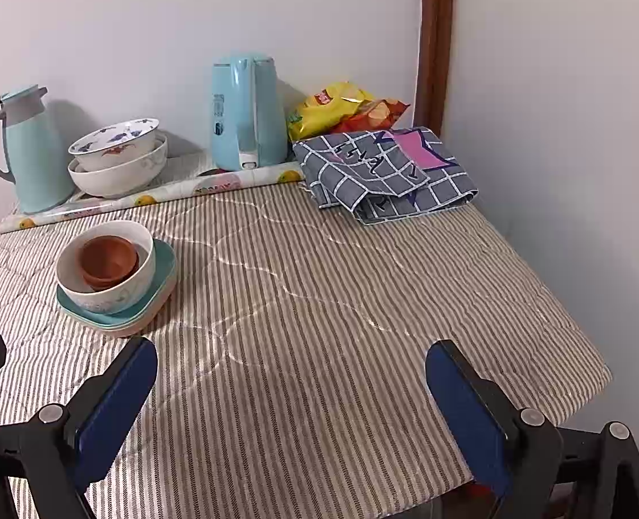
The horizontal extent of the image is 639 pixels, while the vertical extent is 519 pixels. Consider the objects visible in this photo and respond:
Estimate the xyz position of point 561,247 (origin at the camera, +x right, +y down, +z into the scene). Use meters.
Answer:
(0.410, -0.015, 0.492)

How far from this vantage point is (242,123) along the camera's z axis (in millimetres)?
485

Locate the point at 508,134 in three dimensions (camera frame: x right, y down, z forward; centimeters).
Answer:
(35.8, -22.7, 55.9)

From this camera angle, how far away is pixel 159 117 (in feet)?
2.017

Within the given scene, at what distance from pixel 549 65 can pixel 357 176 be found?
380 millimetres

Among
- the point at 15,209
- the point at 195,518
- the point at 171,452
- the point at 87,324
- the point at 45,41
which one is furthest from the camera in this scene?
the point at 15,209

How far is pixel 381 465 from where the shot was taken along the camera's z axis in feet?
0.846

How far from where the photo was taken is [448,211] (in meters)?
0.540

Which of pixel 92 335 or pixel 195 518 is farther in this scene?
pixel 92 335

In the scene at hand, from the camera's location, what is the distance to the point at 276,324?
0.365 m

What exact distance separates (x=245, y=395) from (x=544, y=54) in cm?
63.8

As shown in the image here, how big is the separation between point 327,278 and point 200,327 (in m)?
0.158

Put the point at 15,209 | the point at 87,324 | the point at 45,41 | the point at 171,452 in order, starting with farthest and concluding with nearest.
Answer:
the point at 15,209
the point at 45,41
the point at 87,324
the point at 171,452

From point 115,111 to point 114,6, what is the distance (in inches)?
8.71

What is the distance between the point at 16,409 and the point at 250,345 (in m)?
0.280

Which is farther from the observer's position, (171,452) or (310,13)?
(310,13)

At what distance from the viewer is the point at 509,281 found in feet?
1.386

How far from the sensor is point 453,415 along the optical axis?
0.308ft

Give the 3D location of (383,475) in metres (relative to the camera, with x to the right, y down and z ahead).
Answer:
(0.056, 0.181, 0.251)

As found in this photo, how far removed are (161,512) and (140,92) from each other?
68.4cm

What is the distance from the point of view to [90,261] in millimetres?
333

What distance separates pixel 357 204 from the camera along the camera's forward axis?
0.507 metres
